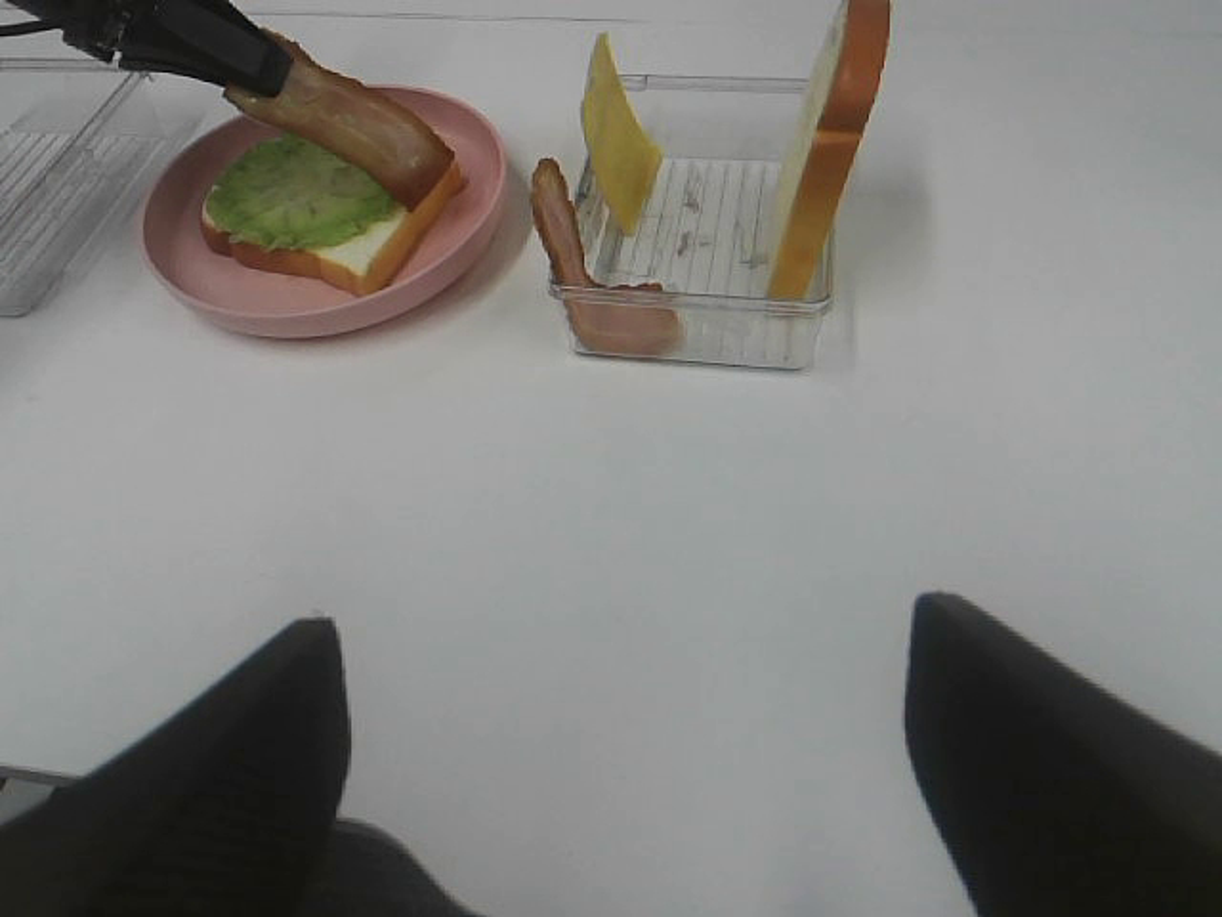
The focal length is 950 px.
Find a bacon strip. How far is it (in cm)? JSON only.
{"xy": [325, 106], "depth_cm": 49.3}
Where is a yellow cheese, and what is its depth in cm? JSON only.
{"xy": [625, 161], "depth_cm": 54.3}
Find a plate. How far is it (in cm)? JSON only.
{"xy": [249, 300], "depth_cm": 51.7}
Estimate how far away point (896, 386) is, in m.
0.457
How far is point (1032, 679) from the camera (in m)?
0.094
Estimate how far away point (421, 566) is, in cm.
40.9
